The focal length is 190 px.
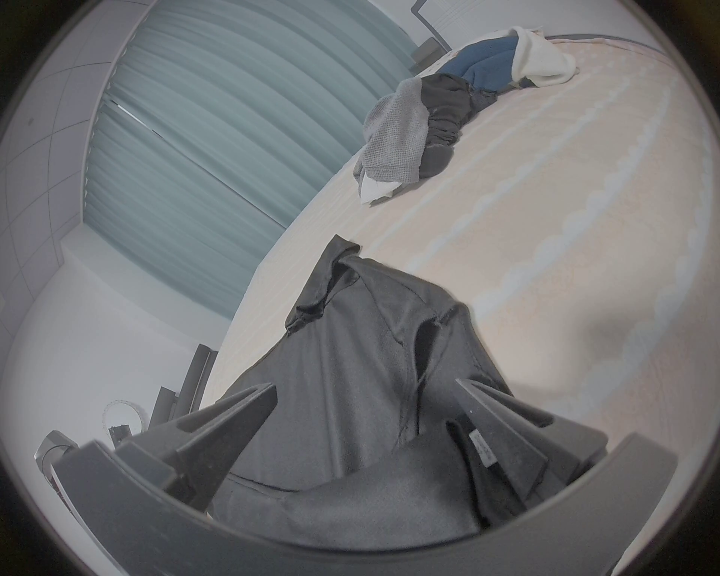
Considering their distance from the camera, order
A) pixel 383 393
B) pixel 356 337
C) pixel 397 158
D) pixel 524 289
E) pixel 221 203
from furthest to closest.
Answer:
pixel 221 203, pixel 397 158, pixel 356 337, pixel 383 393, pixel 524 289

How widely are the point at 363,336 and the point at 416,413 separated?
0.269ft

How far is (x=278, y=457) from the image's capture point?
0.520 ft

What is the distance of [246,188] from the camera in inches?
52.55

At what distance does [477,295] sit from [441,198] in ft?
0.436

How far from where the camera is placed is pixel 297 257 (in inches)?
20.89

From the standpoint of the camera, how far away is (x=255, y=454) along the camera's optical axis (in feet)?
0.619

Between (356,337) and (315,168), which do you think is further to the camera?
(315,168)

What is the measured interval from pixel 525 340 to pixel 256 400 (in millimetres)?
137

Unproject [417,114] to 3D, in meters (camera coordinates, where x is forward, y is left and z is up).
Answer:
(0.212, -0.081, 0.246)

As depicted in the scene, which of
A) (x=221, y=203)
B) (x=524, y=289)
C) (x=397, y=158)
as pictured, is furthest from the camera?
(x=221, y=203)

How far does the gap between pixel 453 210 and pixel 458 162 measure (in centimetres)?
9.9

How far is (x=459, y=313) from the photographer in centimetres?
11.5

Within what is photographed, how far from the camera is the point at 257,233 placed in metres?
1.597

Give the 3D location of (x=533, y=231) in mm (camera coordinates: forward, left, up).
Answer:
(104, -121, 39)

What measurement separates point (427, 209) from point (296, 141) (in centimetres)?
145.8

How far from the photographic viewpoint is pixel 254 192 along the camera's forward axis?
1362mm

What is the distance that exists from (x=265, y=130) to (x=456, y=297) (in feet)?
5.449

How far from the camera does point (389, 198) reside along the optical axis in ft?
0.970

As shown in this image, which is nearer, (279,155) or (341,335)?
(341,335)

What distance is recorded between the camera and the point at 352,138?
1.178 metres

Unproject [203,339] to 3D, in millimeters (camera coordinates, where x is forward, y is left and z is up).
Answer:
(1914, 1895, -609)

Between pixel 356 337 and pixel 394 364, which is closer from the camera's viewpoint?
pixel 394 364
